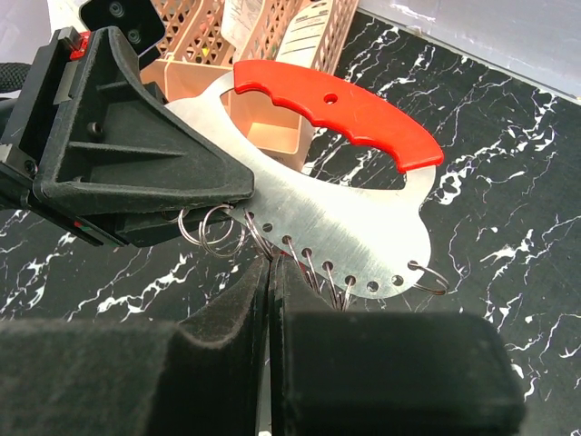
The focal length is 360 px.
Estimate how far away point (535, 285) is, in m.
0.336
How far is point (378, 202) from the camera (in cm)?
14.5
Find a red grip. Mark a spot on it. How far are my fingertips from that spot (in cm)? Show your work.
Where the fingertips would meet: pixel (271, 261), depth ≈ 14.9 cm
Red grip: pixel (333, 104), depth ≈ 15.9 cm
Ahead = object depth − fingertip depth = 15.9 − 14.9 = 1.0 cm
Right of the fingertips ≈ 2.7 cm
Down from the fingertips ≈ -6.9 cm
Total distance = √(ahead² + right² + down²) = √(1.0² + 2.7² + (-6.9)²) = 7.5 cm
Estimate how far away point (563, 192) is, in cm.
36.9
